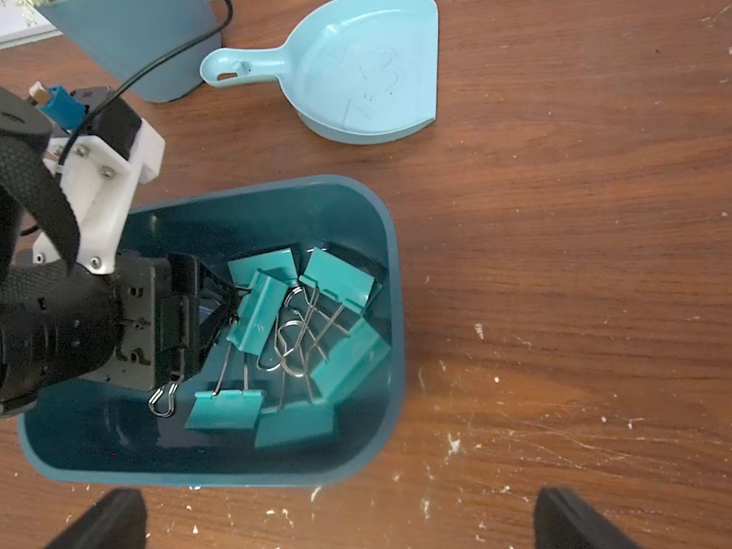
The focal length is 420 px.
Q1. How far must the end effector travel sideways and vertically to aim directly at the dustpan located at (354, 62)? In cm, please.
A1. 3 cm to the right and 8 cm up in the gripper's own frame.

Q2. lateral offset of the teal clip located at (362, 348) from the end effector's fingertips. In cm, please.
A2. 3 cm to the right or so.

Q3. Estimate how far the dark teal storage box located at (90, 434) sits to the left or right of the gripper tips. In cm, please.
A3. For the dark teal storage box located at (90, 434): 16 cm to the left.

Q4. How far should the end effector advance along its axis to be level with the dustpan located at (354, 62)? In cm, please.
A4. About 36 cm, forward only.

